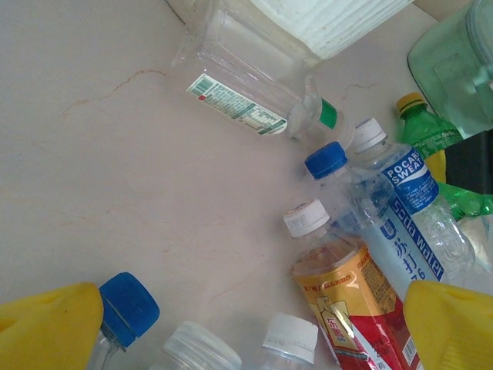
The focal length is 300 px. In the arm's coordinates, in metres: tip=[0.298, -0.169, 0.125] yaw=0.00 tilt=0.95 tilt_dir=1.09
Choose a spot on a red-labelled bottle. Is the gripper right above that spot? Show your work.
Red-labelled bottle: pixel (347, 301)
Where the gripper would land: (152, 298)
Error right in the picture ≈ 0.114 m
Error up in the picture ≈ -0.003 m
Picture right, in the arm's axes = (cos(yaw), sin(yaw)) = (cos(0.00), sin(0.00)) = (1.000, 0.000)
Picture up, in the arm's axes = (-sin(yaw), cos(yaw)) = (0.000, 1.000)
Move = error right × picture right + error up × picture up = 0.114 × (1.000, 0.000) + (-0.003) × (0.000, 1.000) = (0.114, -0.003) m
Goal = tip + move = (0.298, -0.169) + (0.114, -0.003) = (0.412, -0.172) m
Distance to move = √(0.114² + (-0.003)²) = 0.114 m
Lined up (within 0.02 m)? 0.114 ≥ 0.02, so no
